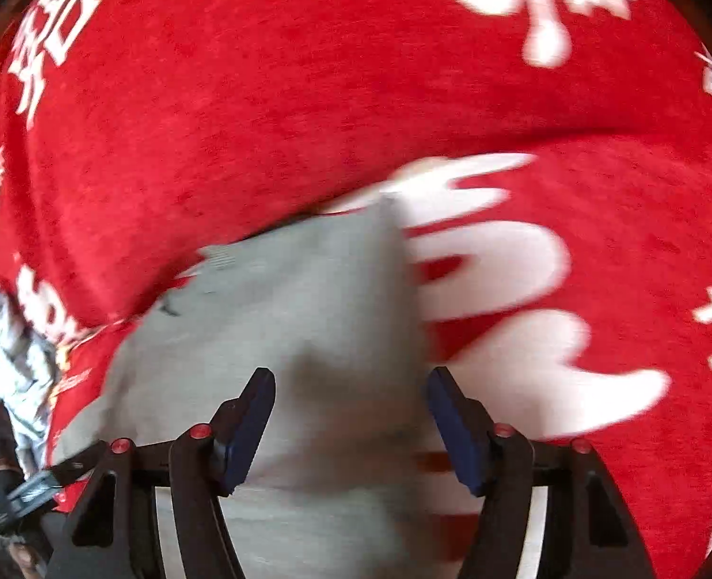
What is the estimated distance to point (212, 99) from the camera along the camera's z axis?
0.470 ft

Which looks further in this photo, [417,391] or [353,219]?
[353,219]

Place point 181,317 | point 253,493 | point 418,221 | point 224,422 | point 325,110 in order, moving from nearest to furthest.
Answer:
point 224,422, point 253,493, point 325,110, point 418,221, point 181,317

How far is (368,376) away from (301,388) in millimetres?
38

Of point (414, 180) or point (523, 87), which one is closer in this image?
point (523, 87)

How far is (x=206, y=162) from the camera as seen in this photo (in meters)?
0.172

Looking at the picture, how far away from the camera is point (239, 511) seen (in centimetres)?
11.8

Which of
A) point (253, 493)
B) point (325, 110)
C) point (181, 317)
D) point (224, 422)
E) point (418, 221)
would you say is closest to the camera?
point (224, 422)

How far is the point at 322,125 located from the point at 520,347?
0.163 meters

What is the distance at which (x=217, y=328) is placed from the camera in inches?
8.21

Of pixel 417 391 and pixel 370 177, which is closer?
pixel 417 391

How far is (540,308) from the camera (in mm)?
120

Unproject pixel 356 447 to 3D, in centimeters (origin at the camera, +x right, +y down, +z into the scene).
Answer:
(0.1, 7.1, 11.9)

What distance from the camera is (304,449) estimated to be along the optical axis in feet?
0.418

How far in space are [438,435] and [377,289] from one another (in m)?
0.085

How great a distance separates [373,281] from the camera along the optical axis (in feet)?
0.551

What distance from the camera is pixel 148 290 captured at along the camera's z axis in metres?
0.297

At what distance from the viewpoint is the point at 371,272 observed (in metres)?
0.172

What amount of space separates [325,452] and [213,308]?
15.9 cm

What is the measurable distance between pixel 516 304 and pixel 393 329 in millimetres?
64

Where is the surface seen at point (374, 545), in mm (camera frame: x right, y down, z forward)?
(8, 107, 88)

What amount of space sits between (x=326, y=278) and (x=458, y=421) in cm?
12.4

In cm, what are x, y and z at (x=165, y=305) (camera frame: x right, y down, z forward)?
(-21.6, 1.7, 28.3)
